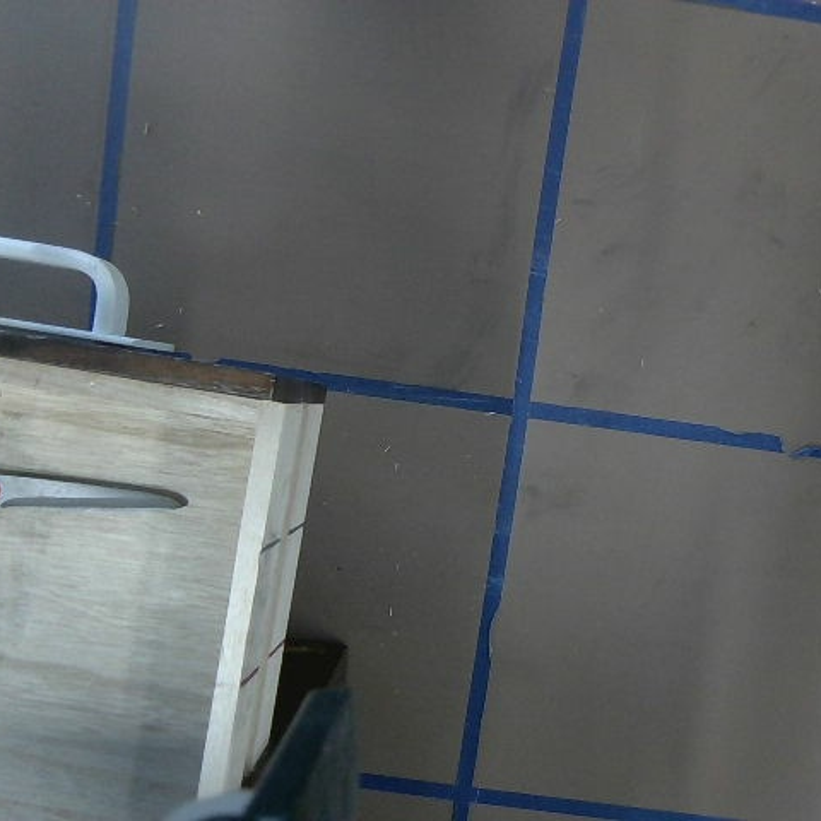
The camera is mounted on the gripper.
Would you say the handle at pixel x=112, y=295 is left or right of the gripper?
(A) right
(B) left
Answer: (B)
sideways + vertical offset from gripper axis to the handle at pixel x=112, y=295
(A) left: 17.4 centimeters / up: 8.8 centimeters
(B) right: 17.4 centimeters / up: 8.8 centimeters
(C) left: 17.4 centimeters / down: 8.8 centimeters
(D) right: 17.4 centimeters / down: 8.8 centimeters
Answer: (A)
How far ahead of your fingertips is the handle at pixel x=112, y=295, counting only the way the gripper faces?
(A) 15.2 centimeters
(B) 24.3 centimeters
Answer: (A)
